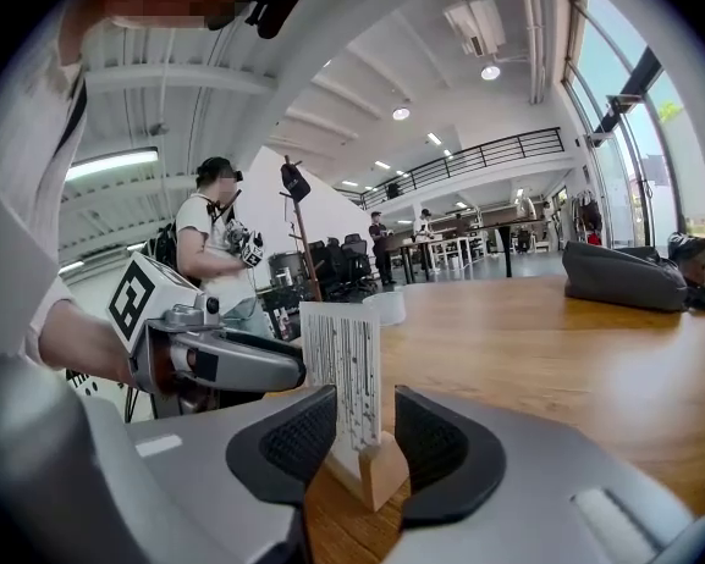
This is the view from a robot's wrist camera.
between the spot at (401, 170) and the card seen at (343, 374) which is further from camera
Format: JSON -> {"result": "spot at (401, 170)"}
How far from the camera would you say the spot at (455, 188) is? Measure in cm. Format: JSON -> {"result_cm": 454}
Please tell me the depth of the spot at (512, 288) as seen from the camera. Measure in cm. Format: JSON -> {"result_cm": 44}
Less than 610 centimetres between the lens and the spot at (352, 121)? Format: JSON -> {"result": true}
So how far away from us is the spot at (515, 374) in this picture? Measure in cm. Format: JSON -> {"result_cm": 16}
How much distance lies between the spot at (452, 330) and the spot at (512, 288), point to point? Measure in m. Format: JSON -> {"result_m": 0.32}
